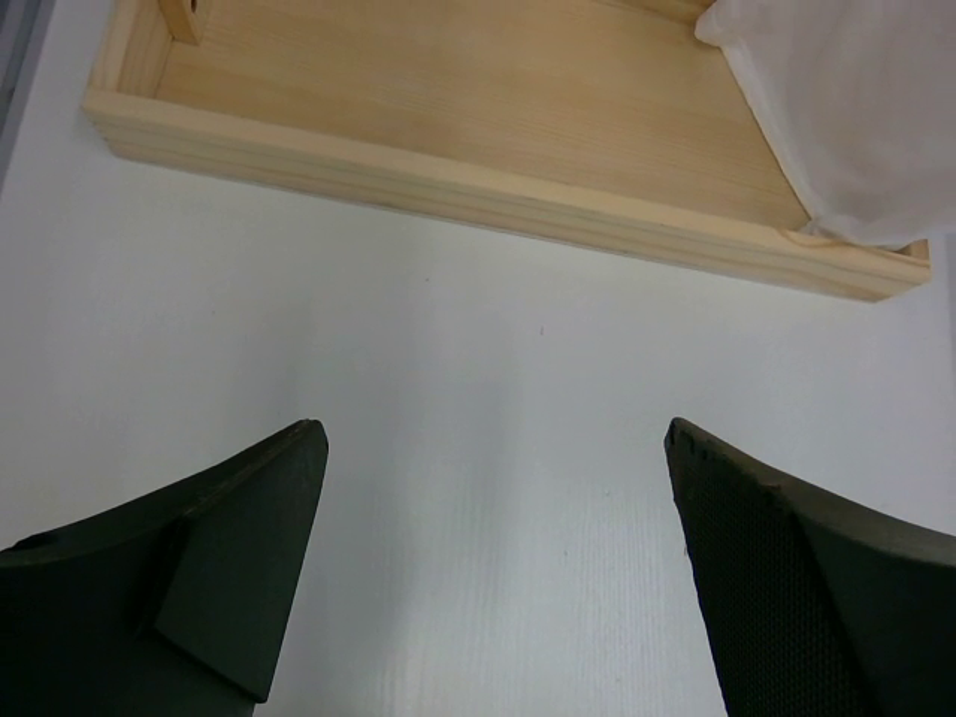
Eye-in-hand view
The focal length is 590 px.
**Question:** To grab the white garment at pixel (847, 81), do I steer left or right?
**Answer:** Right

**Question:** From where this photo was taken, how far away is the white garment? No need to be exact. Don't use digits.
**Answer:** Forty-one centimetres

